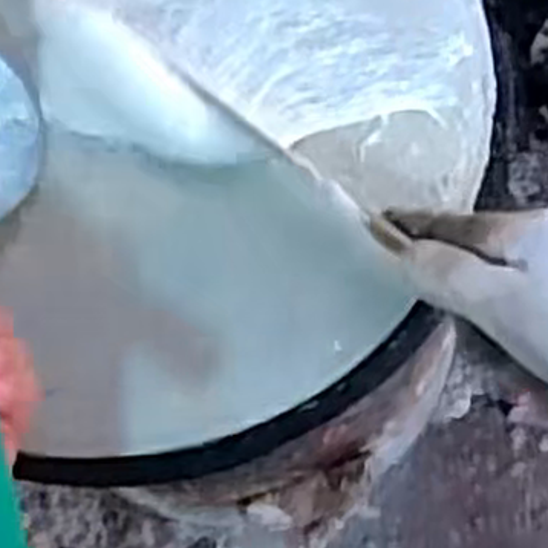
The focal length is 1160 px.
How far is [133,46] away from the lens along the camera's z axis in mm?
568

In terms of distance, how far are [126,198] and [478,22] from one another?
208mm

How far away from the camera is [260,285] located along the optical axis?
1.840 feet

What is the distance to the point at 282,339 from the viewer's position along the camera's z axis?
1.831 feet

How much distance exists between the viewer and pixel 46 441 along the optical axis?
547mm

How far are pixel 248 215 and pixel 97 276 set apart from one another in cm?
8.0

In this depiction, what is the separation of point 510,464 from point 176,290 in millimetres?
862

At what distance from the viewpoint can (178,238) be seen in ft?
1.878

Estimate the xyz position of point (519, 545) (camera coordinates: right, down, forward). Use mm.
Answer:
(281, 311, 1309)

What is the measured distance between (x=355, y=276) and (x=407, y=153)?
0.238ft

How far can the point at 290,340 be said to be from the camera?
558 mm

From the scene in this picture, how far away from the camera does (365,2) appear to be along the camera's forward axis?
0.613 m

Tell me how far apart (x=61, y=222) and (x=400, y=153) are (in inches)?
6.77

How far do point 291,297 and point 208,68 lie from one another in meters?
0.130

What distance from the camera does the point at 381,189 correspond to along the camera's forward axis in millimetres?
571

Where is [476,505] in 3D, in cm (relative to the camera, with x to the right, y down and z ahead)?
(23.5, 26.9, 133.1)

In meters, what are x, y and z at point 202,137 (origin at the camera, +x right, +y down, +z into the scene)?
(-0.034, -0.067, 0.568)

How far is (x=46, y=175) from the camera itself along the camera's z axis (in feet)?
1.937
